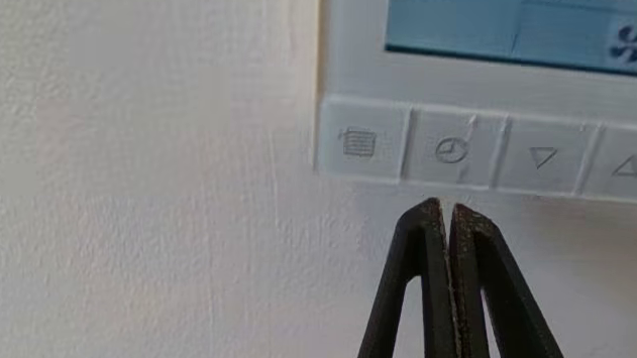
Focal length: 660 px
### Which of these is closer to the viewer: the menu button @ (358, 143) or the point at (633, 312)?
menu button @ (358, 143)

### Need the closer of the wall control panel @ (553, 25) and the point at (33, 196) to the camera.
wall control panel @ (553, 25)

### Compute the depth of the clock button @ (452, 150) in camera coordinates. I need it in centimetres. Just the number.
11.3

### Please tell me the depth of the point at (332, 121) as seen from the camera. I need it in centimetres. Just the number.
11.1

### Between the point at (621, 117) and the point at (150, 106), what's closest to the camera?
point at (621, 117)

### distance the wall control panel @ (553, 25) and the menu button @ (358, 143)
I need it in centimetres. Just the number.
3.7

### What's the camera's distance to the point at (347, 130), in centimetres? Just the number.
11.2

